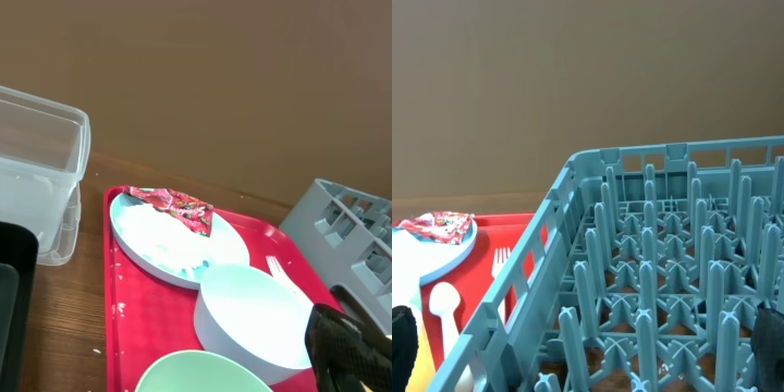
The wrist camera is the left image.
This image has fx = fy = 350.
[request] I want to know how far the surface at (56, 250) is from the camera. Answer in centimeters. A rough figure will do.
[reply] Around 35 centimeters
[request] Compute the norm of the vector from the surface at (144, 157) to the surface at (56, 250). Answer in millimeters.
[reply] Around 313 millimeters
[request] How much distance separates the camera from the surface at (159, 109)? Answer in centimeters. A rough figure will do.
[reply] Around 59 centimeters
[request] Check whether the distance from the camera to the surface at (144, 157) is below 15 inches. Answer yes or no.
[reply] No
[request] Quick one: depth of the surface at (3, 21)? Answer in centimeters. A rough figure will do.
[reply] Around 47 centimeters
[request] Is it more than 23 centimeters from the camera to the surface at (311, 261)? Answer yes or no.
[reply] Yes
